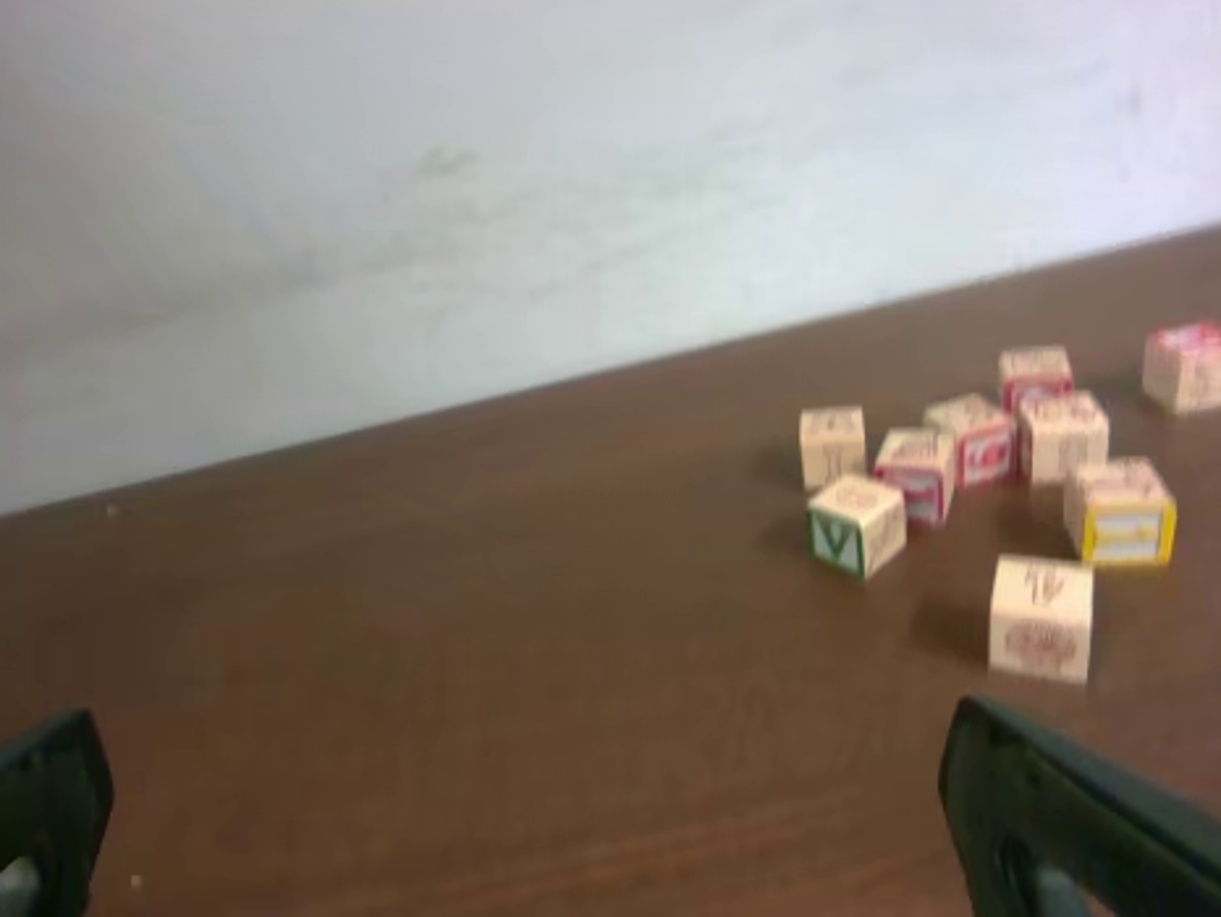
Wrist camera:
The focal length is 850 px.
<question>Tell me the width of the green-faced cube seen at (858, 520) in the real world. Report lengths in m. Leave out the unit.</question>
<answer>0.045</answer>
